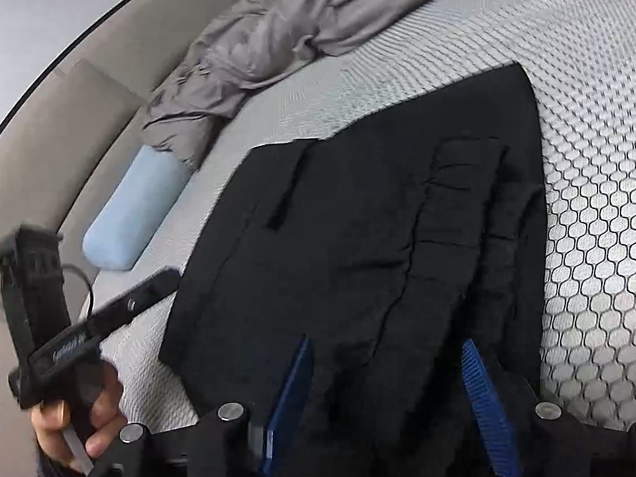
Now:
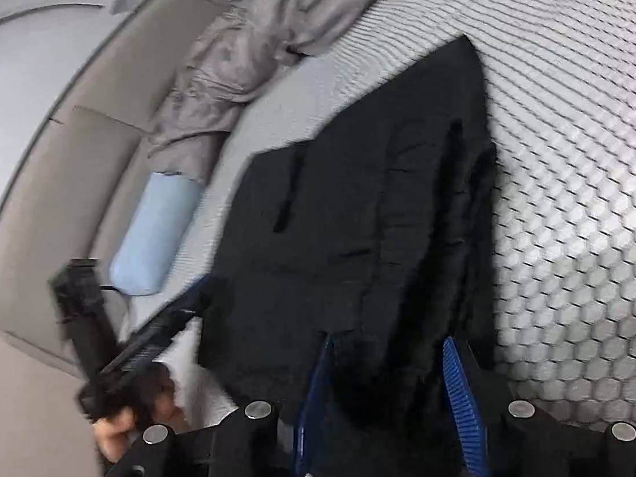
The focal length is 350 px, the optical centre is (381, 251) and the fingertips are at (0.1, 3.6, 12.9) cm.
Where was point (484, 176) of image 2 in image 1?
[531, 217]
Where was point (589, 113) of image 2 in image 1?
out of view
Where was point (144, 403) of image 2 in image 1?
[82, 400]
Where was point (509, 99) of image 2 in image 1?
[561, 138]
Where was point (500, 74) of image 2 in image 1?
[553, 112]
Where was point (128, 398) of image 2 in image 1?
[63, 390]
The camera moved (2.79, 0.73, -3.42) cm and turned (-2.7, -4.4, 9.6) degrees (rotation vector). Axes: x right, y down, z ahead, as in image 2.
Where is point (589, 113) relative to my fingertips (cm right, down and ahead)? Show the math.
Match in image 1: out of view, so can't triangulate
Depth ≈ 17.2 cm
Right of the camera ≈ 12.6 cm
Down from the camera ≈ -8.4 cm
From the fingertips = (right, down, depth) − fingertips = (12.6, -8.4, 17.2) − (0.1, 3.6, 12.9) = (12.5, -12.0, 4.3) cm
Would the fingertips close on that exact spot? no
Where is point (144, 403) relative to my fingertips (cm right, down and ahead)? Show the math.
Match in image 1: (82, 400)
Lens distortion: too large to triangulate
Depth ≈ 23.9 cm
Right of the camera ≈ -21.3 cm
Down from the camera ≈ 13.6 cm
From the fingertips = (right, down, depth) − fingertips = (-21.3, 13.6, 23.9) − (0.1, 3.6, 12.9) = (-21.4, 10.0, 11.0) cm
Would the fingertips close on that exact spot? no
